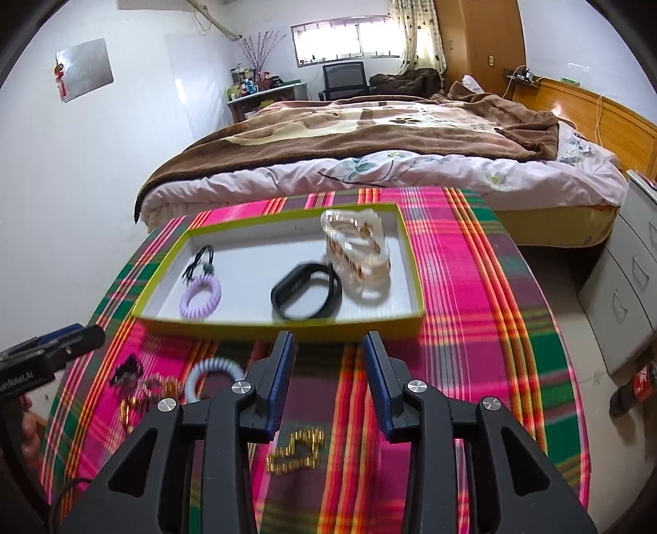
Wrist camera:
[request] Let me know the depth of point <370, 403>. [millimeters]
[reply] 154mm
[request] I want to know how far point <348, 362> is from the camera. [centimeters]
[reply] 18.0cm
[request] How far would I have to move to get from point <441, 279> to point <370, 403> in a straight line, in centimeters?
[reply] 13.2cm
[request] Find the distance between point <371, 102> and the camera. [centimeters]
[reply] 141.4cm
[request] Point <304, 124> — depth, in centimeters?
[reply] 92.9cm
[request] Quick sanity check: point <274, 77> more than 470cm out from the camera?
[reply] no
